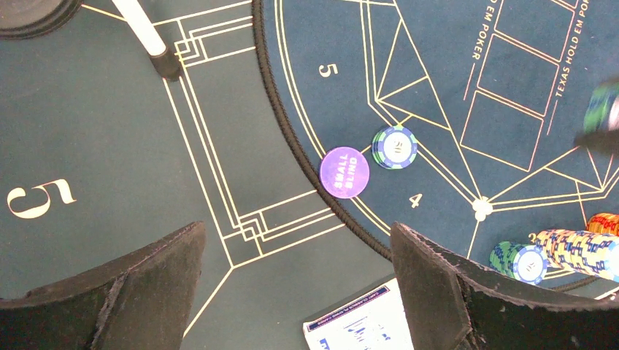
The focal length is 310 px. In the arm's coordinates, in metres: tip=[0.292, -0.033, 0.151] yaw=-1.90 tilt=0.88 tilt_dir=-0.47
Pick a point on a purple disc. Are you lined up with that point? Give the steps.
Purple disc: at (344, 169)
Spot straight below the gripper: (277, 207)
Offset right in the picture ≈ 0.061 m
Offset up in the picture ≈ 0.036 m
Picture right, in the arm's axes = (cos(yaw), sin(yaw)) = (cos(-1.90), sin(-1.90)) = (-0.323, -0.946)
Picture up, in the arm's axes = (-sin(yaw), cos(yaw)) = (0.946, -0.323)
Move = offset right × picture right + offset up × picture up = 0.061 × (-0.323, -0.946) + 0.036 × (0.946, -0.323) = (0.014, -0.069) m
New position = tip + move = (0.292, -0.033) + (0.014, -0.069) = (0.306, -0.102) m
Length of the move = √(0.014² + (-0.069)²) = 0.070 m
Lined up (within 0.02 m)? 0.070 ≥ 0.02, so no
